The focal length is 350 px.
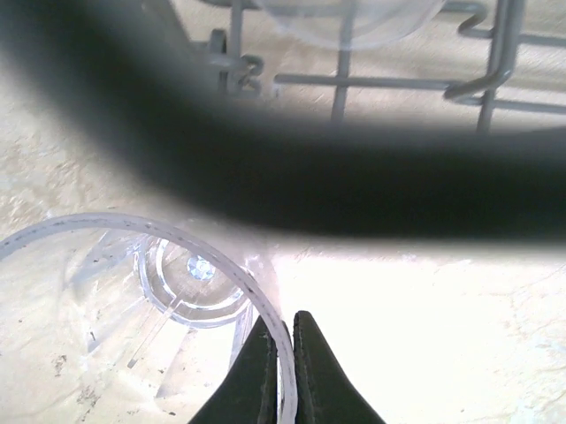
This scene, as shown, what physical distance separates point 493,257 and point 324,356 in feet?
0.503

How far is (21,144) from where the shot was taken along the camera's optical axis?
157 millimetres

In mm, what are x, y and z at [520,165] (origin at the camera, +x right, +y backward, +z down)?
(125, -176, -23)

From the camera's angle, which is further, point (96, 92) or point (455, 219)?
point (455, 219)

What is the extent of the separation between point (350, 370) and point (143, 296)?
113 millimetres

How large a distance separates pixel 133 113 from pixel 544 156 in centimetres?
20.7

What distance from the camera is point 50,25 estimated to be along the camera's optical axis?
0.500ft

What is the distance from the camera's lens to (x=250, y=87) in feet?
0.526

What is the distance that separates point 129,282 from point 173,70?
101mm

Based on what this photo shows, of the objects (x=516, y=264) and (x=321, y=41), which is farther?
(x=516, y=264)

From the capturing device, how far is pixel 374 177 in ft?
0.563

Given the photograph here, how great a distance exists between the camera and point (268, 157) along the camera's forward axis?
16.7 centimetres

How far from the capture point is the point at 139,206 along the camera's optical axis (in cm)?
16.4

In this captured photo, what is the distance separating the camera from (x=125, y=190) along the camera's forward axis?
0.534 feet

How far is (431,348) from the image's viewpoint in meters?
0.184

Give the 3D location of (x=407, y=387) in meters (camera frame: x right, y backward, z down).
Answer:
(0.070, -0.186, 0.097)

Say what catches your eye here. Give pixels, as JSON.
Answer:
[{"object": "clear cup", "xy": [133, 300]}]
